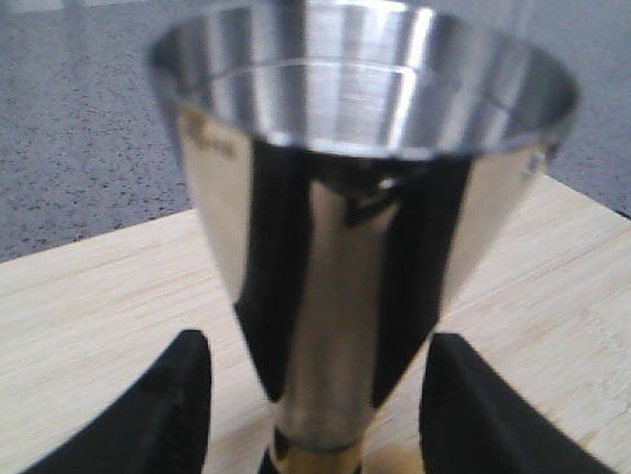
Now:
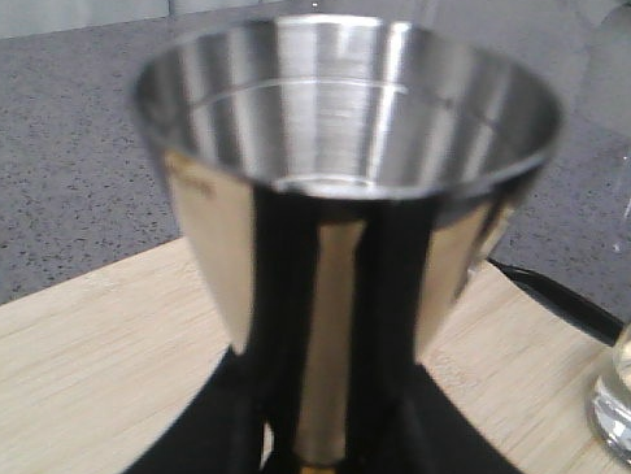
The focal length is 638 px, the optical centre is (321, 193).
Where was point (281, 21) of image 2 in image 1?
moved
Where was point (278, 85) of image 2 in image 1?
moved
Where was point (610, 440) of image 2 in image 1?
out of view
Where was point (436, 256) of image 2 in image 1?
moved
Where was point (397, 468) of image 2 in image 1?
on the gripper
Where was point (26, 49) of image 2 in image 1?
[126, 15]
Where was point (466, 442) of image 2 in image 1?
on the gripper
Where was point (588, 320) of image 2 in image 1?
out of view
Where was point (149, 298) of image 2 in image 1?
hidden
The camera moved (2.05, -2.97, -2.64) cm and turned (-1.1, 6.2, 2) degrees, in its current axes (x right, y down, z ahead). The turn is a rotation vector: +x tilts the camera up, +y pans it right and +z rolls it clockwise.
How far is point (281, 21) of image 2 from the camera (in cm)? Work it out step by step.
In image 1: it moved, so can't triangulate
Depth by eye ≈ 10.4 cm
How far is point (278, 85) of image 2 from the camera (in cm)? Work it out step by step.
In image 1: it moved, so can't triangulate
Depth by eye ≈ 10.6 cm
